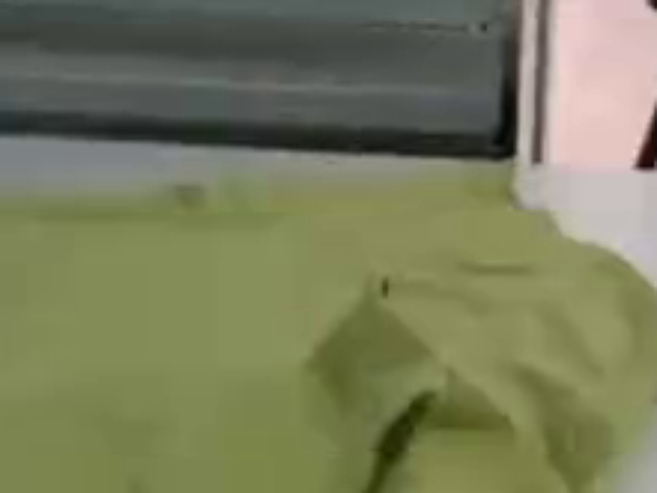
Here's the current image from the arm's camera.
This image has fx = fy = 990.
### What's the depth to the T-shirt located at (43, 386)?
Roughly 33.9 cm from the viewpoint.

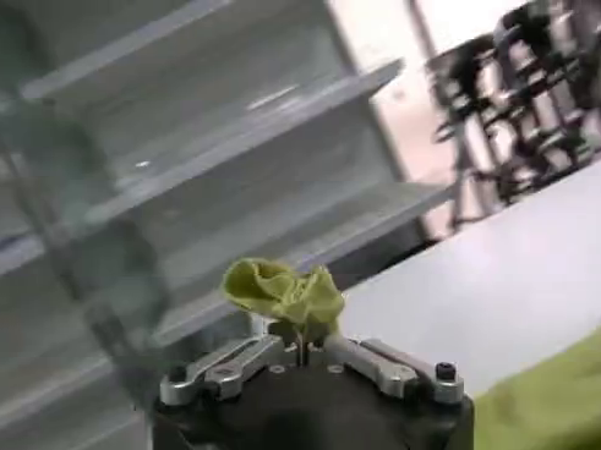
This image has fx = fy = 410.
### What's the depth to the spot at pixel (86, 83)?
Roughly 105.8 cm from the viewpoint.

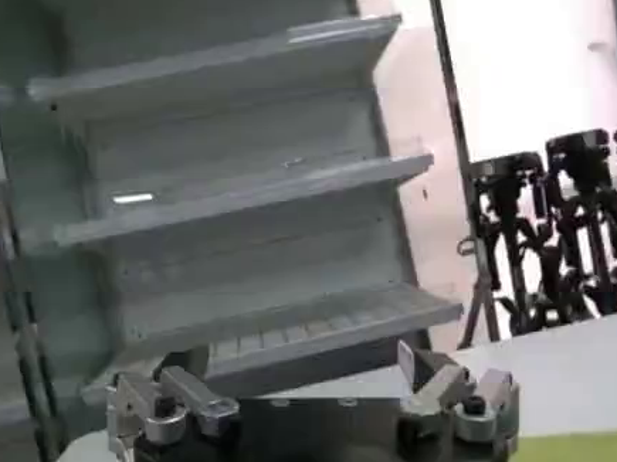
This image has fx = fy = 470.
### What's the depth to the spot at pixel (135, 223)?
Roughly 102.3 cm from the viewpoint.

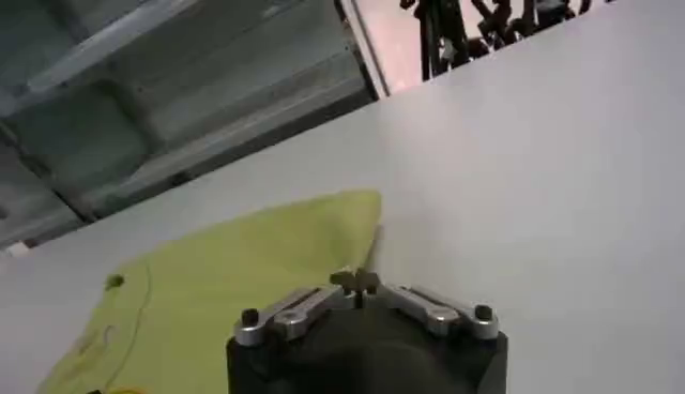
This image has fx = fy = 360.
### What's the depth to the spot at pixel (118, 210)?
Roughly 117.9 cm from the viewpoint.

